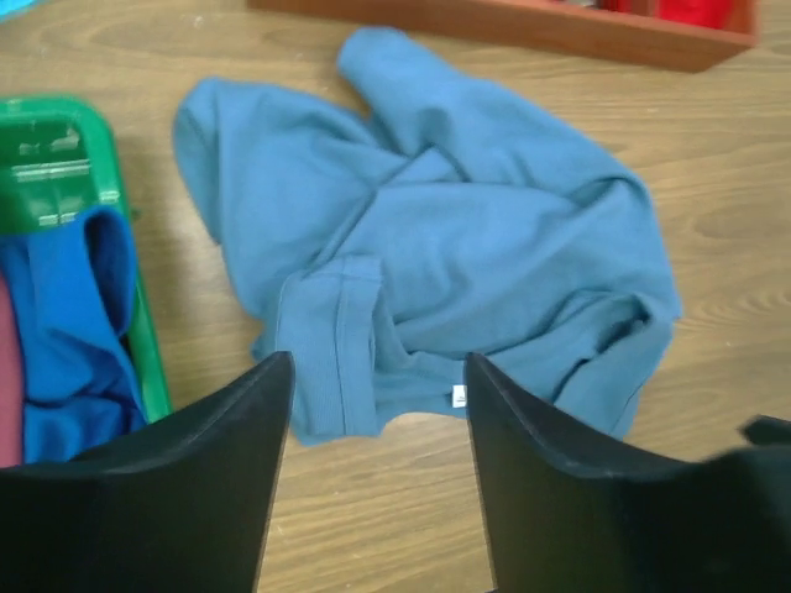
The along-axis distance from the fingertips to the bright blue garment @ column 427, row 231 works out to 140 millimeters.
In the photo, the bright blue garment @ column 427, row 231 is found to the right of the gripper.
